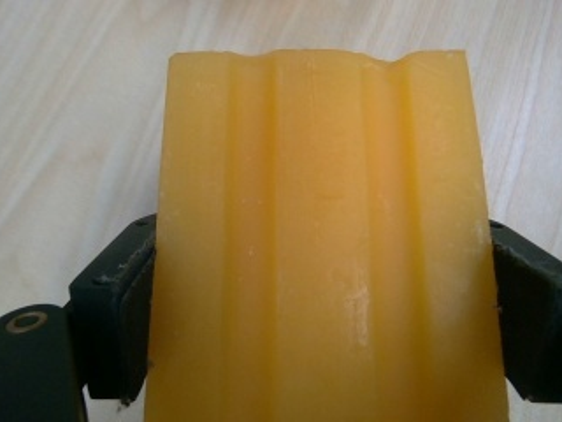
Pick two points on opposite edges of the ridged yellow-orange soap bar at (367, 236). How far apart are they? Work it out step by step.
Actual size ~ 6.8 cm
Edge pixels: (157, 236), (489, 236)
Apparent size = 489 - 157 = 332 px
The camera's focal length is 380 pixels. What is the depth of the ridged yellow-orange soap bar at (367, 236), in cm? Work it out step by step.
Depth = focal length * actual size / apparent size = 380 * 6.8 / 332 = 7.8 cm
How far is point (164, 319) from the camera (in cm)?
7.5
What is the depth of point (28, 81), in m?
0.167
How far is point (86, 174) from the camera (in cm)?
15.7
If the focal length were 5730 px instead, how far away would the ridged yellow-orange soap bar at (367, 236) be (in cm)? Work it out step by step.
Depth = focal length * actual size / apparent size = 5730 * 6.8 / 332 = 117.4 cm
